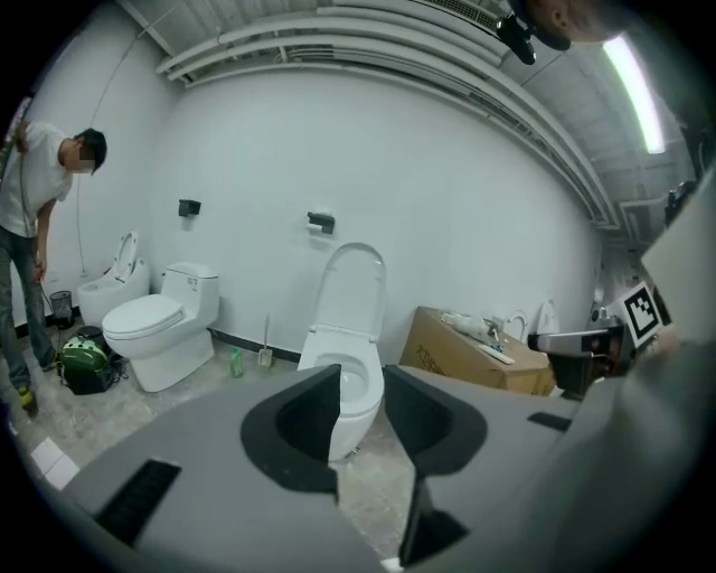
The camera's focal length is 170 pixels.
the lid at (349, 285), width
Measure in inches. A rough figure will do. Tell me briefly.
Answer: Somewhere near 14 inches.
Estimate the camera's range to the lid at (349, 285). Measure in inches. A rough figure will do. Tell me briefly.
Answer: Looks like 37 inches.
